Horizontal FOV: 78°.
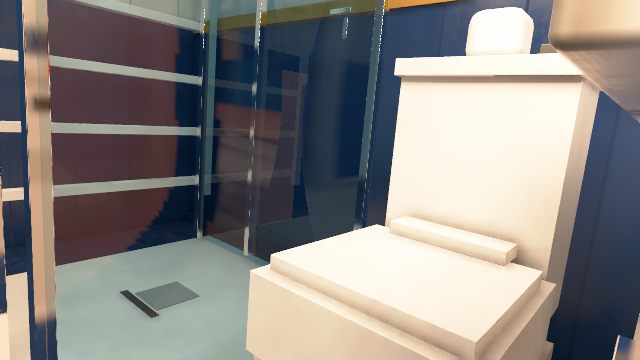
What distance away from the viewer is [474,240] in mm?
822

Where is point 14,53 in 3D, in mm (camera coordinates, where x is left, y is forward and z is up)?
(1282, 1661, 531)

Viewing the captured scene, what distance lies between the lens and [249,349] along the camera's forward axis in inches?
29.28

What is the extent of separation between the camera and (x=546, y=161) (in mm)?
779

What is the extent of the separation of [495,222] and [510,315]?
0.933ft

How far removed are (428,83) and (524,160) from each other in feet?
0.905

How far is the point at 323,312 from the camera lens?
613 millimetres

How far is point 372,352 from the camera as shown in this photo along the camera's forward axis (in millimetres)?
557

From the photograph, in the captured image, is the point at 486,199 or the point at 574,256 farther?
the point at 574,256

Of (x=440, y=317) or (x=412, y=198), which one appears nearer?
(x=440, y=317)

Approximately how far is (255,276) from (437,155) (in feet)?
1.644

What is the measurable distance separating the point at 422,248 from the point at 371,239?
0.360 ft

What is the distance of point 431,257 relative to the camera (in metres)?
0.786

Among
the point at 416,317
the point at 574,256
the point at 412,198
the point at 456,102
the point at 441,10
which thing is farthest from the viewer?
the point at 441,10

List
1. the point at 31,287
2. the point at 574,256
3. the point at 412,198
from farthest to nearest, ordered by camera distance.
the point at 574,256
the point at 412,198
the point at 31,287

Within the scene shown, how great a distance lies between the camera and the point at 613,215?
3.998 feet

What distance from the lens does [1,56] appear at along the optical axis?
5.351 feet

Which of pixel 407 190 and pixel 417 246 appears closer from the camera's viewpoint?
pixel 417 246

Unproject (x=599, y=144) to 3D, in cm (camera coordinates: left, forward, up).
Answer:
(-86.8, 122.9, 11.0)

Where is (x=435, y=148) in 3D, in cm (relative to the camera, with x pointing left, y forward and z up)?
(-27.1, 92.8, 7.4)

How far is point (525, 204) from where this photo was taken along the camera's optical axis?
81.0 centimetres

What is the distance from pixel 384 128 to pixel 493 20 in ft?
2.766

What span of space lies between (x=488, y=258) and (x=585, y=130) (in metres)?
0.363
